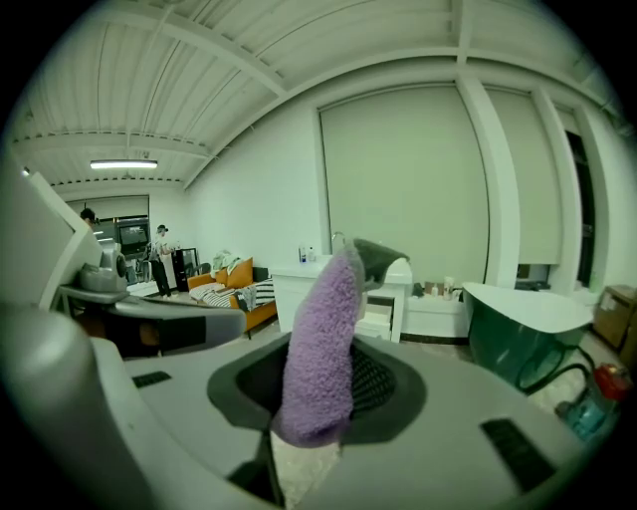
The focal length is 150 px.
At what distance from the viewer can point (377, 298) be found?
856mm

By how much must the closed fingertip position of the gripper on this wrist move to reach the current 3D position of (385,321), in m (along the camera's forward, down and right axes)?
(0.684, 0.322, 0.384)

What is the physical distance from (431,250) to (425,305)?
0.482 m

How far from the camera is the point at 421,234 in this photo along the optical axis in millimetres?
1178

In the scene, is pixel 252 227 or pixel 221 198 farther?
pixel 221 198

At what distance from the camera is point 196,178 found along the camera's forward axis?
271.0 cm

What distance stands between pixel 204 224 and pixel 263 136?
2.172 meters

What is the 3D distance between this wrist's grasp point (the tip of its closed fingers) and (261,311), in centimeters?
155.6

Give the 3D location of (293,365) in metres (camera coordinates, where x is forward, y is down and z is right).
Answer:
(0.070, 0.058, -0.015)

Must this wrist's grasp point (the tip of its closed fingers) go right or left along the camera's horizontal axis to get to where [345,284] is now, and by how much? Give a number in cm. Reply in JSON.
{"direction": "right", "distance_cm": 2.1}

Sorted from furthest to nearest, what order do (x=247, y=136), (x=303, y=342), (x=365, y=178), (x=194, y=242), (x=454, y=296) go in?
1. (x=194, y=242)
2. (x=247, y=136)
3. (x=365, y=178)
4. (x=454, y=296)
5. (x=303, y=342)

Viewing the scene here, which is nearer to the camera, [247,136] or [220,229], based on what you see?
[247,136]

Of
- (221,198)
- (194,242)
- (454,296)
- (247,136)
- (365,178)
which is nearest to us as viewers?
(454,296)

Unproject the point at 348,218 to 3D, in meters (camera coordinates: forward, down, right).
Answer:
(1.459, -0.379, 0.284)

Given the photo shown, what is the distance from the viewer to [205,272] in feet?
8.931

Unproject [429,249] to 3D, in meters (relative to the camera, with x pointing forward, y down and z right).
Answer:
(1.165, -0.062, 0.971)

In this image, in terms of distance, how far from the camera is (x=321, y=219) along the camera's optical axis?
144.9 centimetres

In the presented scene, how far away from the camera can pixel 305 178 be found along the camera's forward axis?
141.6cm

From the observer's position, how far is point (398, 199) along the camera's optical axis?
1215 mm

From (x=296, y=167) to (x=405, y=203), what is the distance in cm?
114.7

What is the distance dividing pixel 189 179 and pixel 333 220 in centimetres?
373.8

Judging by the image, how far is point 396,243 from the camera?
129.2cm

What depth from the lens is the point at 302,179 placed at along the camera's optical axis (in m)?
1.433

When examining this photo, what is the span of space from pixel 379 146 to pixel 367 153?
133mm

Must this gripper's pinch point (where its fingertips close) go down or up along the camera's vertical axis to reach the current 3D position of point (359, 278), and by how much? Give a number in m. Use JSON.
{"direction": "up", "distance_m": 0.041}

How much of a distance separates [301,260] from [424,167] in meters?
1.401

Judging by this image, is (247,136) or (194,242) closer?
(247,136)
